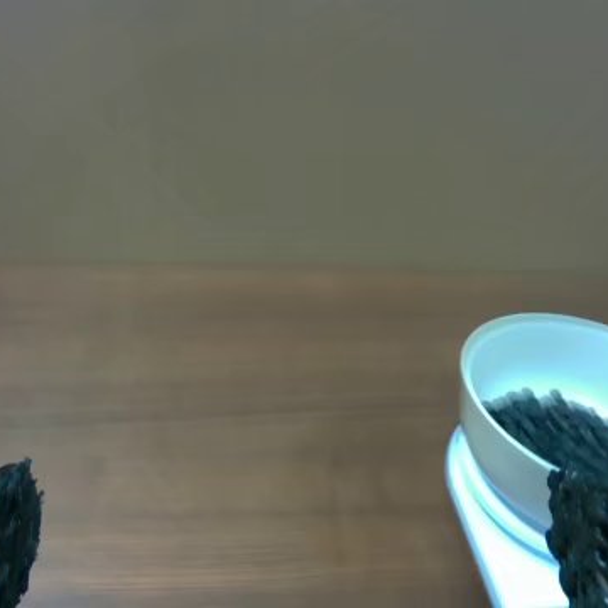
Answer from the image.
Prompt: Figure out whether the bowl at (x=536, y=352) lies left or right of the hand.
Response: Right

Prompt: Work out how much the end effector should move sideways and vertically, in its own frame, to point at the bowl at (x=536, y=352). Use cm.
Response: Right by 16.9 cm and down by 13.7 cm

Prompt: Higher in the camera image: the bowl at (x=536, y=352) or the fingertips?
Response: The bowl at (x=536, y=352)

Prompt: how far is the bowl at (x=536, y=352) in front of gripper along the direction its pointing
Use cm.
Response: 27.8 cm

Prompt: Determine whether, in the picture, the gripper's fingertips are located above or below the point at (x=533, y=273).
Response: Below

